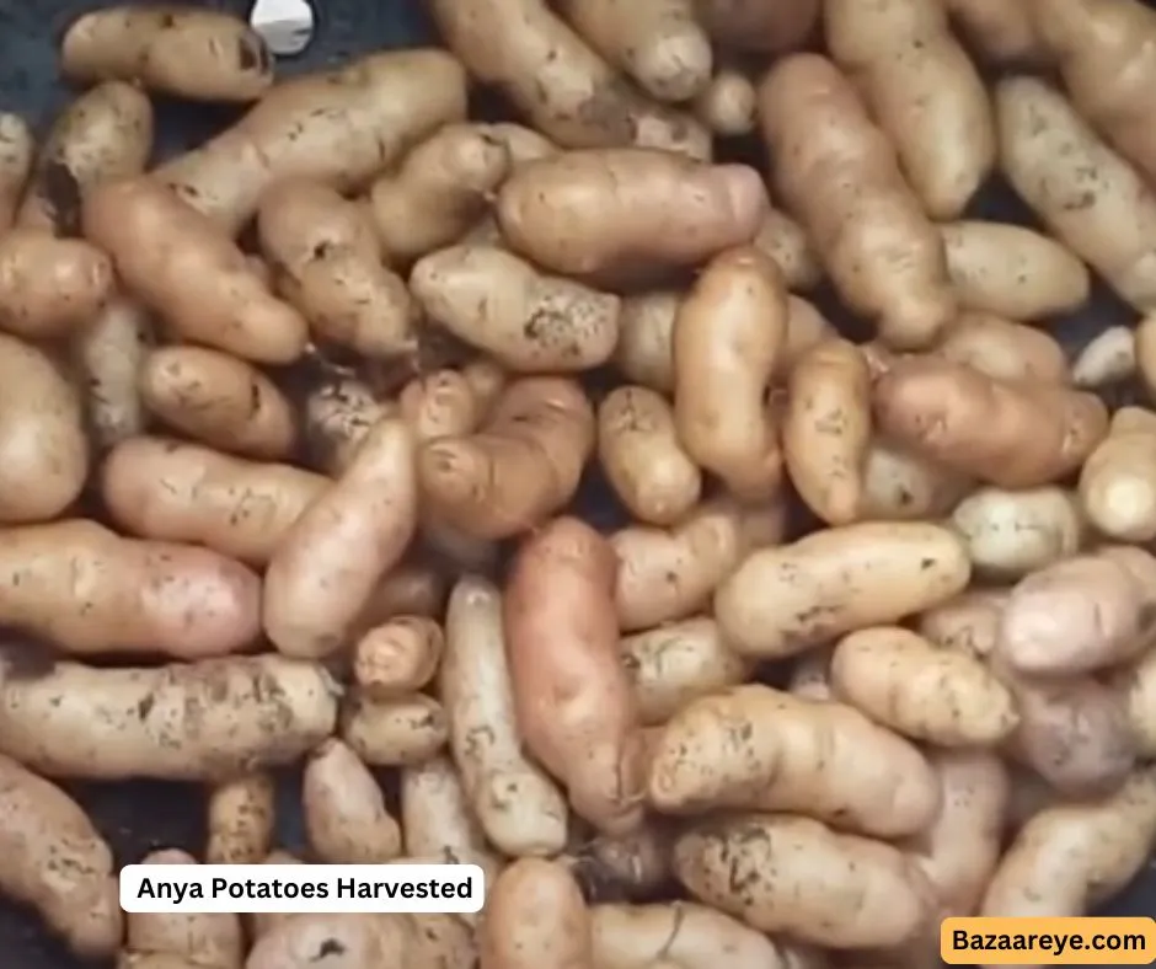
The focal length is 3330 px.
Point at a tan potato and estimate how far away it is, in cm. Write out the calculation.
Position in the image: (840, 204)
Opposite edges: (779, 62), (929, 344)
Size in the image = sqrt((929 - 779)^2 + (344 - 62)^2) = 319 px
Actual size: about 9.9 cm
Depth = focal length * actual size / size in the image = 3330 * 9.9 / 319 = 103.3 cm
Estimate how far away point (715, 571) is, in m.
1.005
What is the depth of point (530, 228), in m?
1.008
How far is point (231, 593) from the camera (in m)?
0.986
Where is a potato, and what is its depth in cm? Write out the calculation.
Position in the image: (573, 673)
Opposite edges: (546, 525), (608, 833)
Size in the image = sqrt((608 - 546)^2 + (833 - 525)^2) = 314 px
Actual size: about 9.1 cm
Depth = focal length * actual size / size in the image = 3330 * 9.1 / 314 = 96.5 cm
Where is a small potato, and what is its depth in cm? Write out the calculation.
Position in the image: (786, 763)
Opposite edges: (656, 743), (936, 785)
Size in the image = sqrt((936 - 656)^2 + (785 - 743)^2) = 283 px
Actual size: about 8.3 cm
Depth = focal length * actual size / size in the image = 3330 * 8.3 / 283 = 97.7 cm
